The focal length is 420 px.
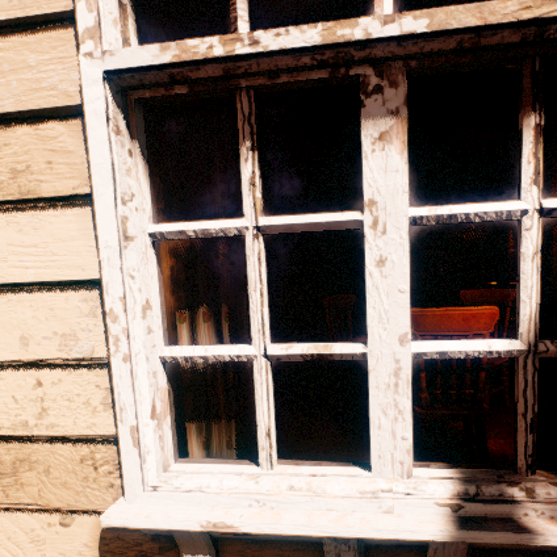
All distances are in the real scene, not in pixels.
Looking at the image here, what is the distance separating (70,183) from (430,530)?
3.99 feet

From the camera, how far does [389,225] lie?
1.02m

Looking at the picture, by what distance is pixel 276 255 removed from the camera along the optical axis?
7752 millimetres

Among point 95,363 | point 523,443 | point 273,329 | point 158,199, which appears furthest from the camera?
point 273,329

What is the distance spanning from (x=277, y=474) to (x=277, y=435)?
280 centimetres

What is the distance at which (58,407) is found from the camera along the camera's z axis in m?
1.18

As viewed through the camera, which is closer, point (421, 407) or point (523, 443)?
point (523, 443)

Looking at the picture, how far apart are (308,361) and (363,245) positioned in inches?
297

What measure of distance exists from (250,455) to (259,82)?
104 cm

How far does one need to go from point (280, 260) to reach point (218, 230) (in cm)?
662

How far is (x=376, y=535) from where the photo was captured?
91 cm

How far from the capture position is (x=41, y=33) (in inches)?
45.8

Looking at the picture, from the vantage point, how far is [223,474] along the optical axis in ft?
3.69

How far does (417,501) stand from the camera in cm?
94

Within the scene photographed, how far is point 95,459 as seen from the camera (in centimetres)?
117

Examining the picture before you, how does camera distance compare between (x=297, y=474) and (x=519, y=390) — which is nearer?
(x=519, y=390)

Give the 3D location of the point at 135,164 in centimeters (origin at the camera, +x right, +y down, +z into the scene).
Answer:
(-36, -29, 115)

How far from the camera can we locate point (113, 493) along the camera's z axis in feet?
3.77

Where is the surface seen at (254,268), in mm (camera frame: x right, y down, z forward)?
(-58, -20, 1103)

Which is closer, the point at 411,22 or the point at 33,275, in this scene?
the point at 411,22

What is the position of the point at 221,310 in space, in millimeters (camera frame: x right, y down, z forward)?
(-163, 100, 1245)

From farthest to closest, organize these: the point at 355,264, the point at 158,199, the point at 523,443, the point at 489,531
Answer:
the point at 355,264 > the point at 158,199 > the point at 523,443 > the point at 489,531

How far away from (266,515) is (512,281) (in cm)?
1097
